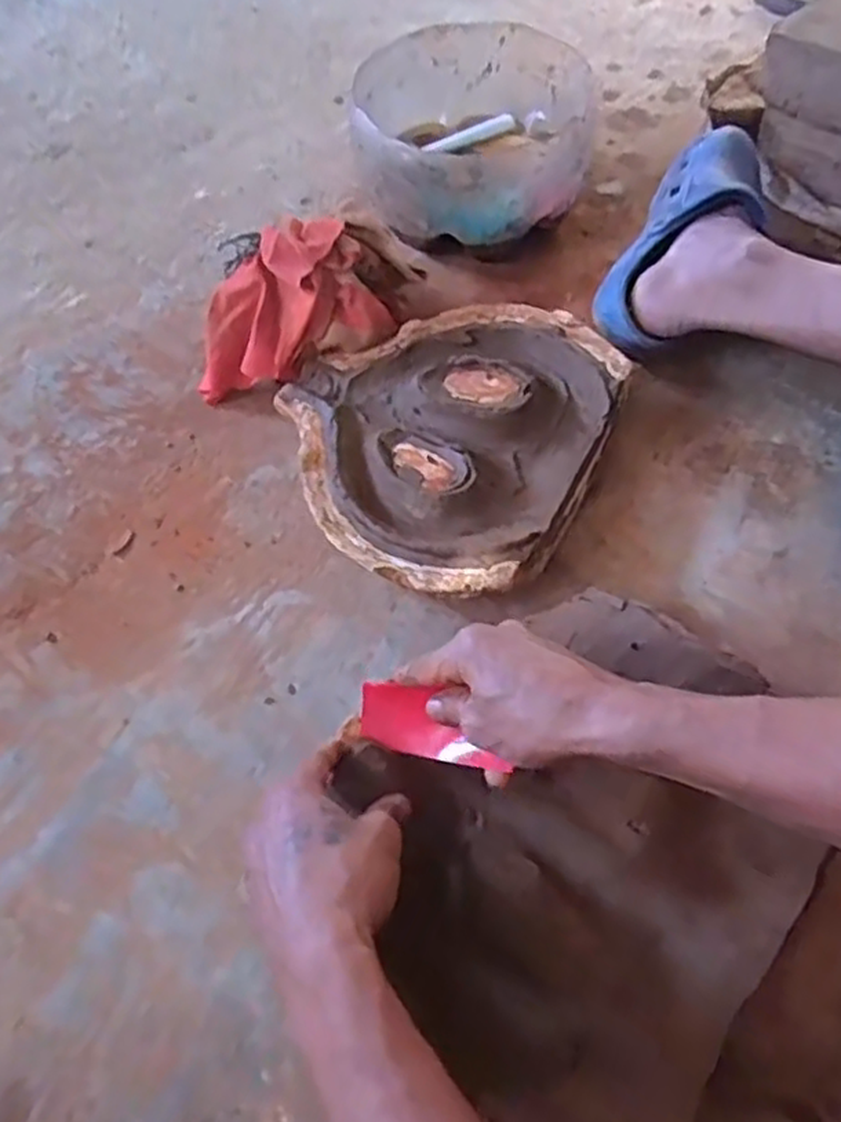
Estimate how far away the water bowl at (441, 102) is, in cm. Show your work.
Edges: (349, 127), (595, 127)
Physical size ≈ 25.4 cm
Size in the image = 595 − 349 = 246 px
Focal length ≈ 790 px
Depth = focal length × physical size / size in the image = 790 × 25.4 / 246 = 81.6 cm
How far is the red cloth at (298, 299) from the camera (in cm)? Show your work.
Edges: (198, 390), (390, 311)
Physical size ≈ 17.9 cm
Size in the image = √((390 − 198)² + (390 − 311)²) = 208 px
Depth = focal length × physical size / size in the image = 790 × 17.9 / 208 = 68.0 cm
